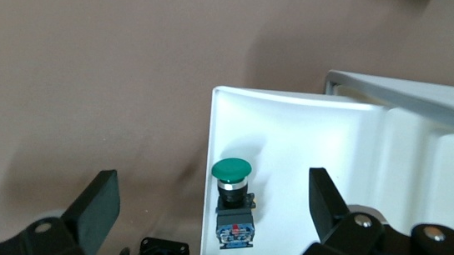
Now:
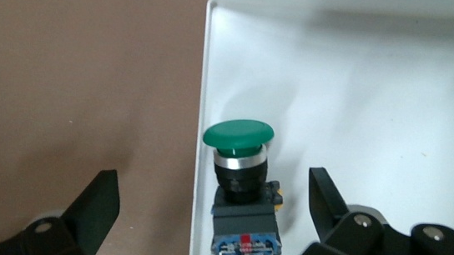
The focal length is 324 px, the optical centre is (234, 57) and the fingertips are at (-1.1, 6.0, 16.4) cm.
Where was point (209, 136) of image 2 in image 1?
[215, 171]
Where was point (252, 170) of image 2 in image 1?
[239, 190]
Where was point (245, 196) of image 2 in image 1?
[235, 204]
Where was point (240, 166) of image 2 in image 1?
[232, 188]
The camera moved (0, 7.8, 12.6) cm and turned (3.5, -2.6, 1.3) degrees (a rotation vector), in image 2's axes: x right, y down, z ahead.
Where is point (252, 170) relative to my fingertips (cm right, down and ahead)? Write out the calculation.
Same point in image 1: (239, 190)
Lens distortion: too large to triangulate
Estimated depth ≈ 15.9 cm
Right of the camera = (x - centre x) * depth / focal length = (252 - 234) * 15.9 / 324 = 0.9 cm
Down from the camera = (y - centre y) * depth / focal length = (170 - 57) * 15.9 / 324 = 5.5 cm
From the fingertips = (right, down, depth) - fingertips = (0.9, 5.5, 15.9) - (-1.1, 6.0, 16.4) = (2.0, -0.5, -0.5) cm
Between the fingers? yes
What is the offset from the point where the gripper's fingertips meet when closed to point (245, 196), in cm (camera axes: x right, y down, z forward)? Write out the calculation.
Same point in image 1: (235, 204)
Lens distortion: too large to triangulate
Estimated depth ≈ 16.0 cm
Right of the camera = (x - centre x) * depth / focal length = (245 - 234) * 16.0 / 324 = 0.5 cm
Down from the camera = (y - centre y) * depth / focal length = (196 - 57) * 16.0 / 324 = 6.9 cm
From the fingertips = (right, down, depth) - fingertips = (0.5, 6.9, 16.0) - (-1.1, 6.0, 16.4) = (1.6, 0.9, -0.4) cm
Between the fingers? yes
